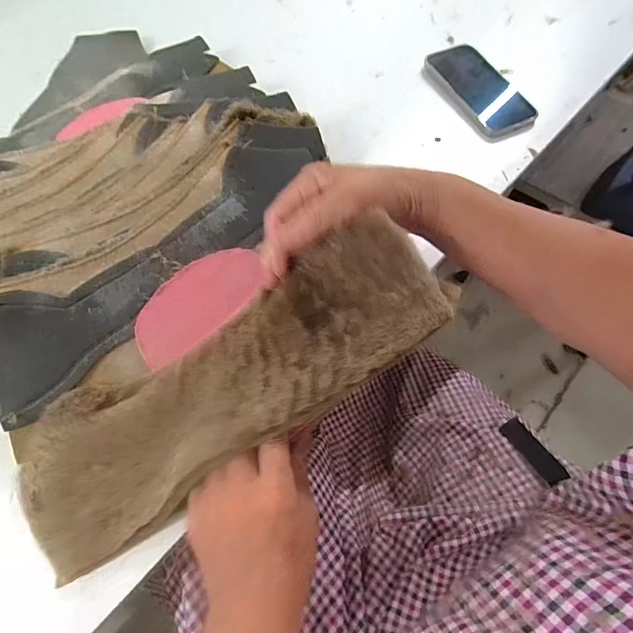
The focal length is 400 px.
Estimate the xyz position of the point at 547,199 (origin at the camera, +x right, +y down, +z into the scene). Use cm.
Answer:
(47.1, -23.8, 81.6)

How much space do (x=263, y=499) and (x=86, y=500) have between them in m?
0.14

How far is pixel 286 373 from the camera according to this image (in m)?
0.28

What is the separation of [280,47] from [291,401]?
49.6cm

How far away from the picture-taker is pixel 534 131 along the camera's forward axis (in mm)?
482

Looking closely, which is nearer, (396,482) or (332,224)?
(332,224)

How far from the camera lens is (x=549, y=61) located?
1.772 ft

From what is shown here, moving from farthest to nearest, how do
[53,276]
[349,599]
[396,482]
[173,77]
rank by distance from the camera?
[396,482]
[173,77]
[349,599]
[53,276]

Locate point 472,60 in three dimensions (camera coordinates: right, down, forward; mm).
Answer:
(204, -334, 524)

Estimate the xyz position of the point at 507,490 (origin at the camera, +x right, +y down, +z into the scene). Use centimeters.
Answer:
(21.2, 19.4, 44.5)

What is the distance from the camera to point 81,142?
1.318 feet

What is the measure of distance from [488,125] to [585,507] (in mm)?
417

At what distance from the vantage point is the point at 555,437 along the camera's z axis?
0.97 meters

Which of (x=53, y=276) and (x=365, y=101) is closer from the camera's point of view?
(x=53, y=276)

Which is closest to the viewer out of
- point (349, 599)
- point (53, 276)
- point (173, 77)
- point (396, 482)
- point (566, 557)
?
point (566, 557)

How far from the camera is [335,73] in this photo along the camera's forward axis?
1.717 feet

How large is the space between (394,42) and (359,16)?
7.6cm

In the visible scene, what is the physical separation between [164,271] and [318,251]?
0.460 ft

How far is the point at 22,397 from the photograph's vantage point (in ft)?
1.00

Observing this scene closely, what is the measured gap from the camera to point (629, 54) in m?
0.53

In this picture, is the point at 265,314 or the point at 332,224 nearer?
the point at 332,224

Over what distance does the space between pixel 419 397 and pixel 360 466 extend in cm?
12.4

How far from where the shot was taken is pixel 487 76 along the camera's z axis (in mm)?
513
